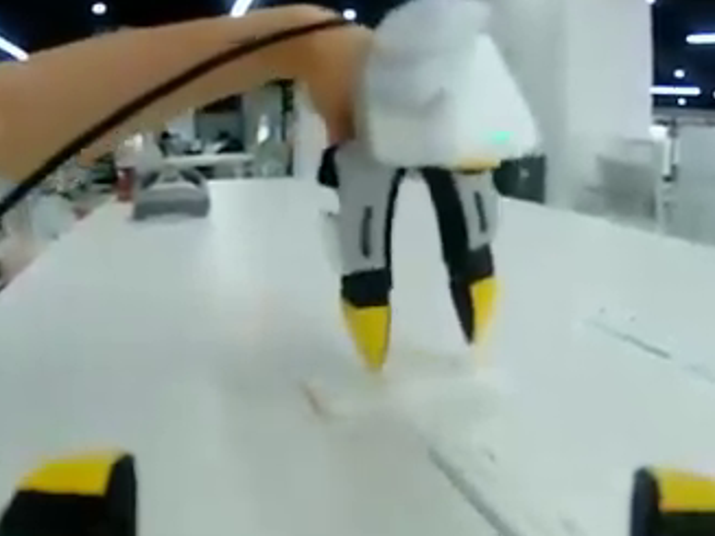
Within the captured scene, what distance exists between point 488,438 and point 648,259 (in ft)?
1.92

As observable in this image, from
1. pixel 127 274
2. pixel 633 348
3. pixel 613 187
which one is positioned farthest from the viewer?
pixel 613 187

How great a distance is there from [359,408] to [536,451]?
0.338ft

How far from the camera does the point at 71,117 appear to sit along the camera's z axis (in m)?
0.22

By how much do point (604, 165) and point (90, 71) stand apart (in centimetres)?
263.3

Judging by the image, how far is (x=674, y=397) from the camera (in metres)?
0.25

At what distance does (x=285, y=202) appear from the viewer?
3.593 ft

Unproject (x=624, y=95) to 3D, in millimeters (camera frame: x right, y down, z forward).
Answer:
(1691, -1096, 2431)

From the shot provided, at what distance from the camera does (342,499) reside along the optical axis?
18.4 cm

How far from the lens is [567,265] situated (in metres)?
0.59

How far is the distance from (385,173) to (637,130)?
3.03 m

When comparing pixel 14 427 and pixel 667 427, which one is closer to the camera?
pixel 14 427

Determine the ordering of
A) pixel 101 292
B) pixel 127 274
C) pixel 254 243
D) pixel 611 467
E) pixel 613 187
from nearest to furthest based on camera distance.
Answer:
pixel 611 467
pixel 101 292
pixel 127 274
pixel 254 243
pixel 613 187

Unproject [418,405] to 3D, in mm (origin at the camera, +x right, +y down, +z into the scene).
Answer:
(35, 81, 262)

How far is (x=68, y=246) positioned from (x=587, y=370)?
2.285ft

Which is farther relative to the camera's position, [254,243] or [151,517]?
[254,243]

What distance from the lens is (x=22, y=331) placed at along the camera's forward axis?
12.55 inches

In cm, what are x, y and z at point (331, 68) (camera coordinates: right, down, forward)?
(-1.5, -10.5, 22.8)

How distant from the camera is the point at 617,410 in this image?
0.798ft

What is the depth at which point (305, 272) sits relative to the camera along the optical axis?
526 millimetres

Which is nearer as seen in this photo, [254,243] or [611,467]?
[611,467]

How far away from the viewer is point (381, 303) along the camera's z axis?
0.830ft

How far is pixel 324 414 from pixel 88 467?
0.564 feet
